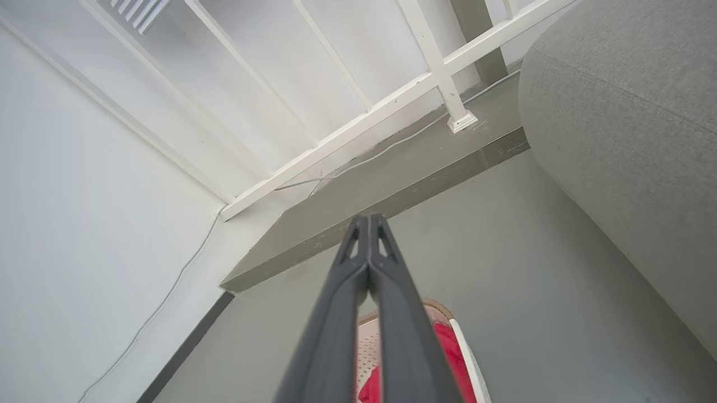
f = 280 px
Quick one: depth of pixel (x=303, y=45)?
Looking through the camera, pixel (x=303, y=45) is about 872 mm away.
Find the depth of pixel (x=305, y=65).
The depth of pixel (x=305, y=65) is 911 mm.
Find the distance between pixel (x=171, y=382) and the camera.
The distance between the lens and pixel (x=171, y=382) is 939 mm.
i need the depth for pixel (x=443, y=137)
Pixel (x=443, y=137) lies at roughly 810 mm from the camera.
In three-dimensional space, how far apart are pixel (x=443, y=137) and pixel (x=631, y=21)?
From pixel (x=443, y=137) to pixel (x=631, y=21) it is 541 mm.
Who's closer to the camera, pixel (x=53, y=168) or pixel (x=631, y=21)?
From the camera's viewpoint, the closer of pixel (x=53, y=168) and pixel (x=631, y=21) is pixel (x=631, y=21).
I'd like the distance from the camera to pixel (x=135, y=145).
Pixel (x=135, y=145) lies at roughly 811 mm from the camera.
